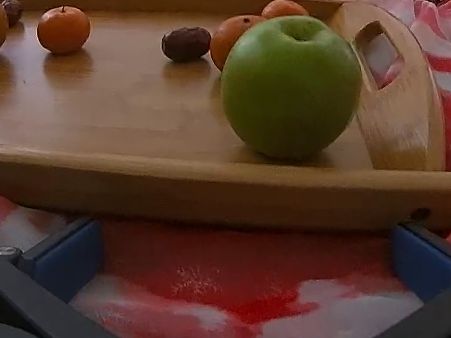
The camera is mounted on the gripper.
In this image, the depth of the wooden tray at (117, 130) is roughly 21.0 cm.
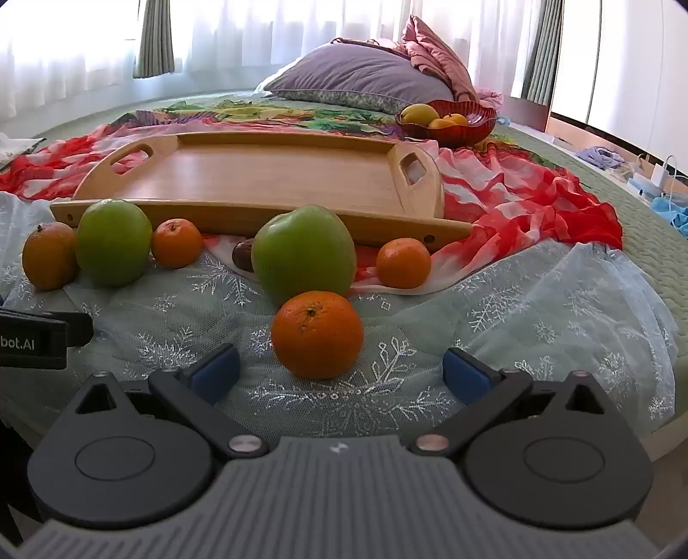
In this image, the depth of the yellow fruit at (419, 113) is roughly 57.4 cm.
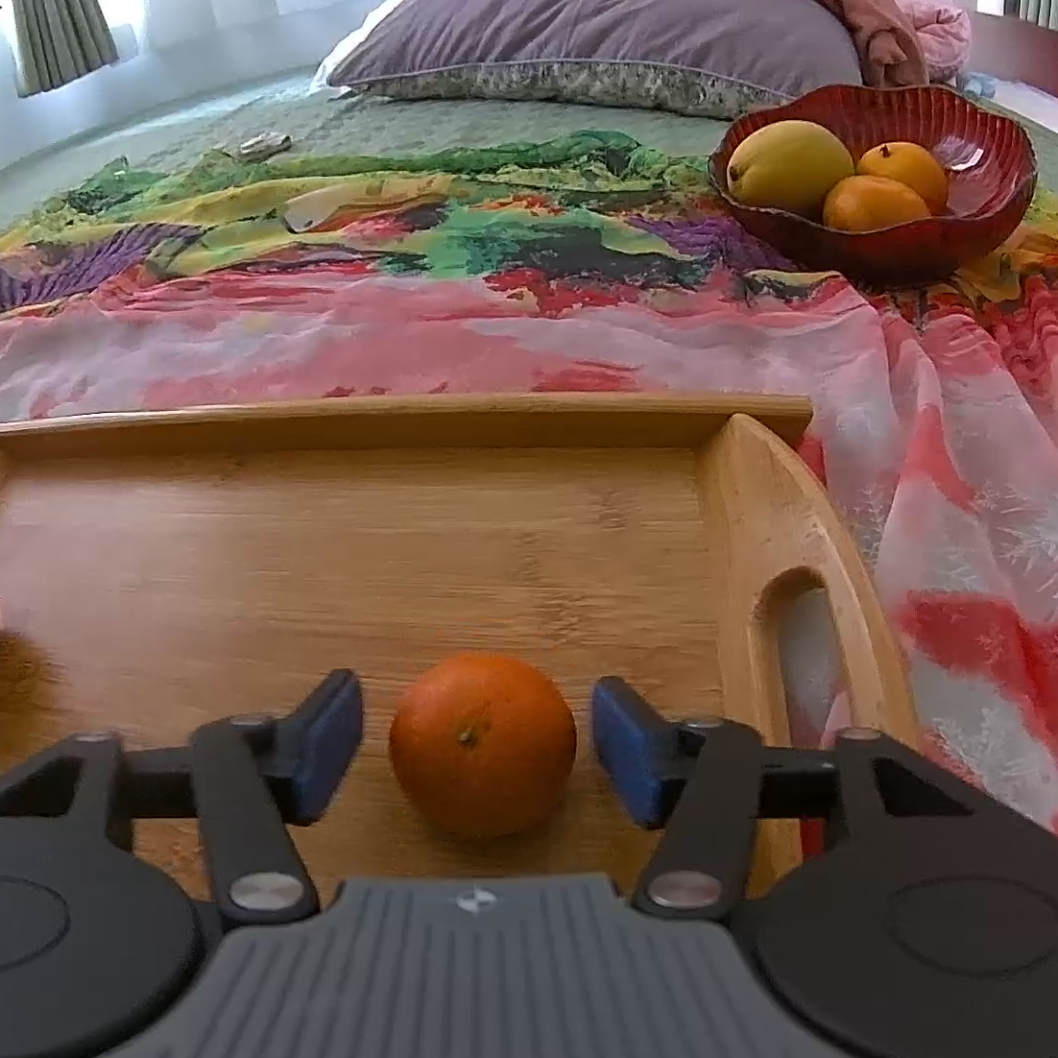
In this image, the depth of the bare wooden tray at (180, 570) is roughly 22.6 cm.
